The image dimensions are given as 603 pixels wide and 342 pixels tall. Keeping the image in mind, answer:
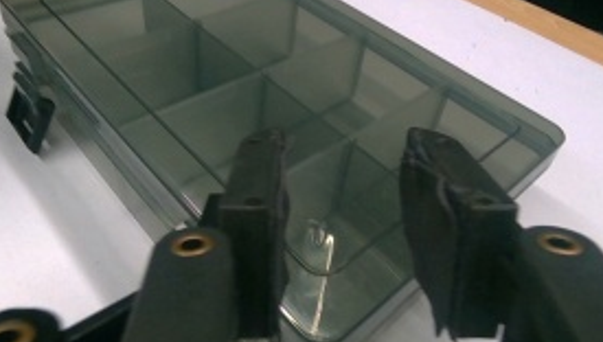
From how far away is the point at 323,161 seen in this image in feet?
0.529

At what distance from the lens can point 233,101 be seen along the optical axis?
18.7 centimetres

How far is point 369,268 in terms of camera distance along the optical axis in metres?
0.122

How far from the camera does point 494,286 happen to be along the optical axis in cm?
7.7

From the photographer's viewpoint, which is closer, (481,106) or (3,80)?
(481,106)

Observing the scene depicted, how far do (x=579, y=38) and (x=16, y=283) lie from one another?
419 millimetres

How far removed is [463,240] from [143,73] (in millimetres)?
174

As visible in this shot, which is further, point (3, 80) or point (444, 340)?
point (3, 80)

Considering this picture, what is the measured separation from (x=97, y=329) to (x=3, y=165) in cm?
16.5

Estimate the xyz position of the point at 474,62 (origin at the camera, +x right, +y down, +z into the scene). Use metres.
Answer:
(0.110, -0.069, 0.297)

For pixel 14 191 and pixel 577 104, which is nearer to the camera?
pixel 14 191

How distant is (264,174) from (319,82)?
0.147m

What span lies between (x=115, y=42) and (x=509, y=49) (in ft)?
0.818

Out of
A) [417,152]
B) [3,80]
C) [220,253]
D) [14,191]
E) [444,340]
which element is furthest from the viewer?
[3,80]

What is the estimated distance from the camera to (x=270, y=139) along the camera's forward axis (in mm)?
96

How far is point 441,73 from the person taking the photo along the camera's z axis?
20.4cm

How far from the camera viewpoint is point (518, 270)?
0.070 m

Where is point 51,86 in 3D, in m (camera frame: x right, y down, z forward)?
(-0.096, -0.033, 0.182)

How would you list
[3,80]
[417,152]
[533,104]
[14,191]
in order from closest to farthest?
[417,152] → [14,191] → [3,80] → [533,104]

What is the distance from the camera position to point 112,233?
180 millimetres

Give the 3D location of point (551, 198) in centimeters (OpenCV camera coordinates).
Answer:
(11.6, 1.2, 22.0)

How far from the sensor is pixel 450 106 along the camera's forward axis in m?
0.197

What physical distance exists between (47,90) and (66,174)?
0.115 ft
